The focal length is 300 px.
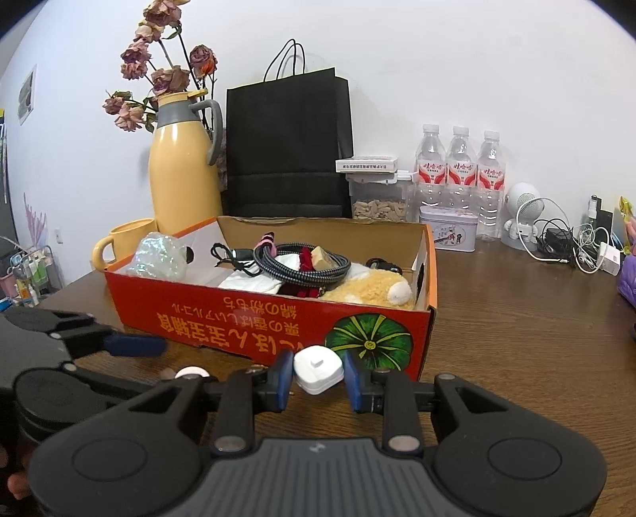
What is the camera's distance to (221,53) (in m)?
0.556

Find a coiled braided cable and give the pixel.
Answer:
[302, 263]

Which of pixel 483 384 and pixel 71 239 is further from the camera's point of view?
pixel 71 239

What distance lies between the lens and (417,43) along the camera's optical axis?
17.10 inches

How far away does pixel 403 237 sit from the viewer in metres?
0.375

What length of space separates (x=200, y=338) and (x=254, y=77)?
64.0cm

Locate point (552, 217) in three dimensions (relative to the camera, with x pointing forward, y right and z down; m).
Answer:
(0.478, 0.506, -0.149)

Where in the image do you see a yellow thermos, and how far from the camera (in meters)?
(181, 167), 0.454 meters

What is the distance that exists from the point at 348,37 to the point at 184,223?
52.8 centimetres

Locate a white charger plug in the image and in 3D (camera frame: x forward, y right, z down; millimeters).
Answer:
[318,369], at (127, 0, 36)

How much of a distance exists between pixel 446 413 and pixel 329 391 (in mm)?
145

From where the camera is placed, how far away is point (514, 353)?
226 millimetres

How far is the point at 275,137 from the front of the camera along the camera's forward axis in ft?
1.716

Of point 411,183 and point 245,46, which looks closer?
point 411,183

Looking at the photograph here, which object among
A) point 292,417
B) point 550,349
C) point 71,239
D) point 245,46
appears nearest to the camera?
point 292,417

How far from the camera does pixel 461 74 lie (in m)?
0.437

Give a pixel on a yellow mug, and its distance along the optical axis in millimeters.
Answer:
(119, 243), 436 millimeters

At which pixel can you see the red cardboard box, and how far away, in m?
(262,330), 0.215 m

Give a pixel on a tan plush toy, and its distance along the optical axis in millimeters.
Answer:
(370,290), 233 millimeters

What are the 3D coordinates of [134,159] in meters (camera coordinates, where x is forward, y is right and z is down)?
(0.779, -0.614, -0.423)

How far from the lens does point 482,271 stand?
0.396m

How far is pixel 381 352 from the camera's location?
19.0 centimetres

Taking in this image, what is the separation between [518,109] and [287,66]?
52.0 centimetres
